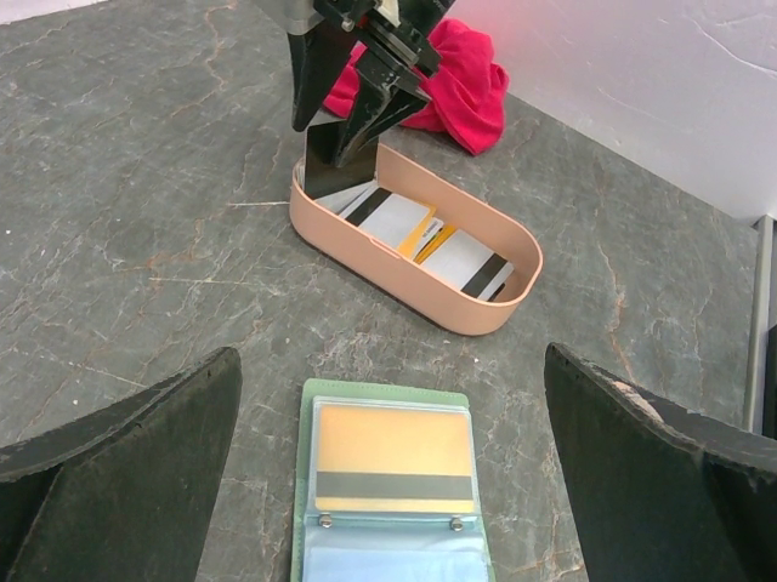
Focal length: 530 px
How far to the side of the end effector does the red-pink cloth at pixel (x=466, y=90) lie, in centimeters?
right 6.9 cm
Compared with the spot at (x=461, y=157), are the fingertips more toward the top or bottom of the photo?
bottom
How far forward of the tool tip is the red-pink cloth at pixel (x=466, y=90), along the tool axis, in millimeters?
378 mm
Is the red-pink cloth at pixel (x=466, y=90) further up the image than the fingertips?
yes
